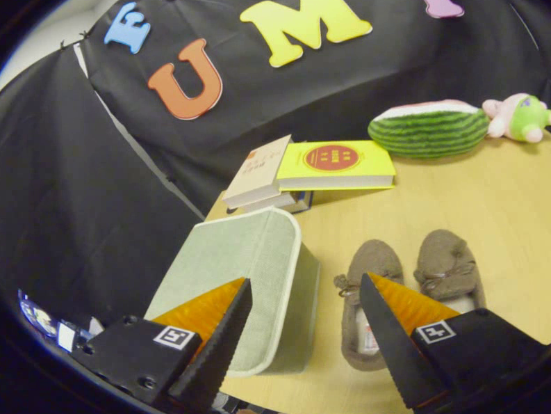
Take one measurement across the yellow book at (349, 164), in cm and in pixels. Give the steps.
Physical span ≈ 27.5 cm
Edges: (279, 166), (391, 163)
Apparent span = √((391 − 279)² + (166 − 163)²) = 112 px
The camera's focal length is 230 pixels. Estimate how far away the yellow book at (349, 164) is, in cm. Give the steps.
Depth = focal length × physical span / apparent span = 230 × 27.5 / 112 = 56.5 cm
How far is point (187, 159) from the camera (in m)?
0.941
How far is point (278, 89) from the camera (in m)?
0.699
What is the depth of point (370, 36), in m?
0.530
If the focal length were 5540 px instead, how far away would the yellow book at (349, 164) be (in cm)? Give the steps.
Depth = focal length × physical span / apparent span = 5540 × 27.5 / 112 = 1360.3 cm
